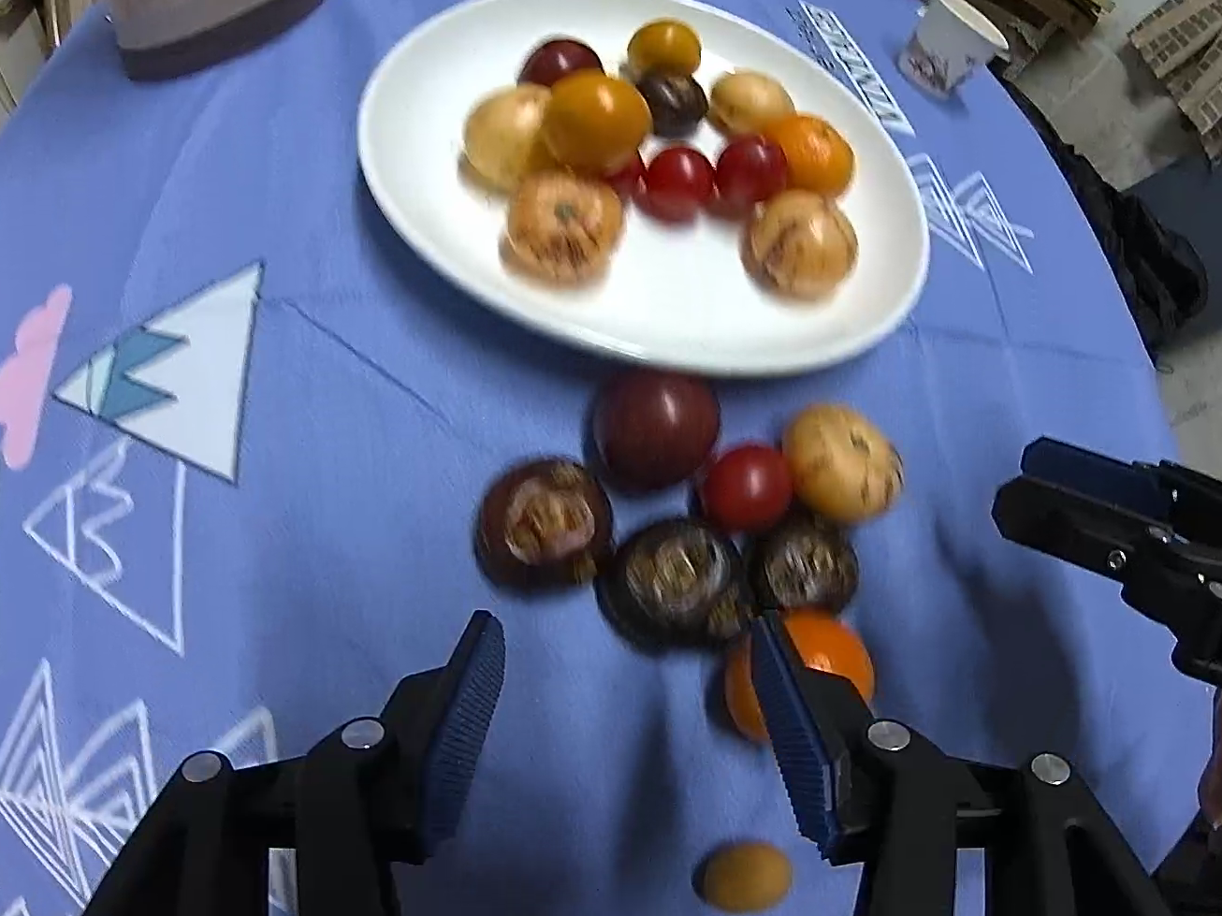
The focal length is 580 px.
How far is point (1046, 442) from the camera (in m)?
0.17
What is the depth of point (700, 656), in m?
0.18
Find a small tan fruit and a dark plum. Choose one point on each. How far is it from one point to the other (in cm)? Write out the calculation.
Small tan fruit: pixel (742, 876), depth ≈ 14.7 cm
Dark plum: pixel (653, 425), depth ≈ 16.6 cm
Offset across the image ≈ 14.3 cm
Depth offset = 16.6 - 14.7 = 1.9 cm
Distance = √(offset across the image² + depth offset²) = √(14.3² + 1.9²) = 14.4 cm
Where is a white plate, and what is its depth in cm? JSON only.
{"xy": [681, 328], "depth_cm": 20.7}
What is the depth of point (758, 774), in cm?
17.7
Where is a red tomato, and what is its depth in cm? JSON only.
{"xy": [745, 486], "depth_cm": 17.8}
